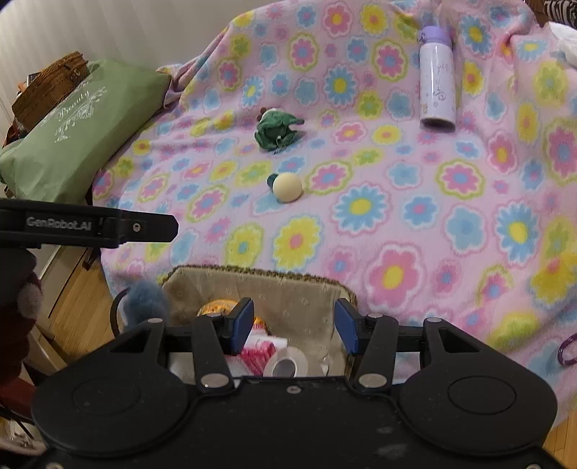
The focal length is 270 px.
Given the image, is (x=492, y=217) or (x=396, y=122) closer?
(x=492, y=217)

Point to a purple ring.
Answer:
[566, 350]

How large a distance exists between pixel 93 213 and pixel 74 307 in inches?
68.75

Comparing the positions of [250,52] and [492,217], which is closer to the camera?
[492,217]

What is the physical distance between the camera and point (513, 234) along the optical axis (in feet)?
0.716

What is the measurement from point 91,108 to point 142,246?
1.318 ft

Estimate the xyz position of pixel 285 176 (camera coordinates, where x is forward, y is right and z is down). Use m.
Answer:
(0.336, -0.013, -0.079)

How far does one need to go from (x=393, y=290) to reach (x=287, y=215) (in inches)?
6.05

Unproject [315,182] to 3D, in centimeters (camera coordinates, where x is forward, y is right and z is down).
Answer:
(36.4, 2.6, -7.7)

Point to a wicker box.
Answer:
(51, 87)

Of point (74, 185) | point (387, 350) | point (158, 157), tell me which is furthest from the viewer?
point (158, 157)

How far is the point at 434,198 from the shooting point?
0.924 ft

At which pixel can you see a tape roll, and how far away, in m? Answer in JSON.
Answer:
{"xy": [287, 364], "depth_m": 0.220}

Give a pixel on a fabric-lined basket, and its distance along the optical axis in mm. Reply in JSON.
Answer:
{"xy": [289, 296], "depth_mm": 277}

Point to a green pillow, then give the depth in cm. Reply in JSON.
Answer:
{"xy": [79, 134], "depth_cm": 42.0}

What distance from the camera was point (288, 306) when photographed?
284 mm

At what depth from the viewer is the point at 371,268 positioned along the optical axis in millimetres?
256

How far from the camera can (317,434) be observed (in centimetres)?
4.1

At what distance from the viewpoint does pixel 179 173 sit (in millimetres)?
488

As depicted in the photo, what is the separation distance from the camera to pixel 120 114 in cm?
48.4

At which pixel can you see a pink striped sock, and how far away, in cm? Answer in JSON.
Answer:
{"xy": [260, 357], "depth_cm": 22.1}

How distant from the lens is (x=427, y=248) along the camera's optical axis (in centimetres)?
24.6

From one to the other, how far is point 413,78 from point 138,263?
558 millimetres
